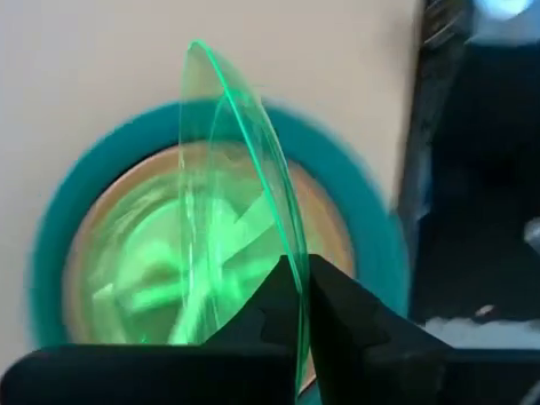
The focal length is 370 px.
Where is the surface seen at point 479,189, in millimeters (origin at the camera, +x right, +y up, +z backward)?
(209, 13, -371)

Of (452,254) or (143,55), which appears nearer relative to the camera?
(143,55)

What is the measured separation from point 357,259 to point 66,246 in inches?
8.40

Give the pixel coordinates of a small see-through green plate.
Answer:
[237, 191]

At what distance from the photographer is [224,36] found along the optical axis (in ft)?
1.08

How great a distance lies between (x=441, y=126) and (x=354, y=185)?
134 mm

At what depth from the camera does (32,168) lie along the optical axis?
0.884ft

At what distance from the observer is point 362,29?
36.9cm

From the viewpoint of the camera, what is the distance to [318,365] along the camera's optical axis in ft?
0.28

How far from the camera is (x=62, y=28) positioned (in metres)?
0.29

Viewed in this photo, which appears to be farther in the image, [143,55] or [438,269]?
[438,269]

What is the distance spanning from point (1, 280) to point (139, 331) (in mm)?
104

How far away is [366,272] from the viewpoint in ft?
0.97

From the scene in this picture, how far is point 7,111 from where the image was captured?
271 millimetres

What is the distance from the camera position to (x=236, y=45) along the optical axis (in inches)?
12.98

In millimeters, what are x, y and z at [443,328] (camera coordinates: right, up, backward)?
(159, -116, -339)

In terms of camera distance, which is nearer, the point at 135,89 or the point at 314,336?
the point at 314,336
